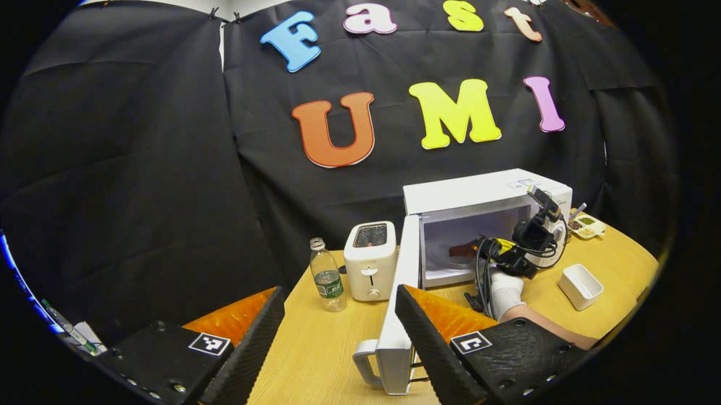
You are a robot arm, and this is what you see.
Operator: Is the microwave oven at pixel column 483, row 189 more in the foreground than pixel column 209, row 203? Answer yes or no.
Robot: Yes.
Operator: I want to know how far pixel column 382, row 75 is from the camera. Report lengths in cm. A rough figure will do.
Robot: 74
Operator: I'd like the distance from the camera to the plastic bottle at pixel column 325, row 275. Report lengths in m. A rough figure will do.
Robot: 0.45
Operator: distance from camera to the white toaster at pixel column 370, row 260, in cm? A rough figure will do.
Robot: 46
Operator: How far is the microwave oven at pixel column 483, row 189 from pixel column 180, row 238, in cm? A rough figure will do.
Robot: 87
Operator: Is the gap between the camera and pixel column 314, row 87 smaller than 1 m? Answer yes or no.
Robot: Yes.
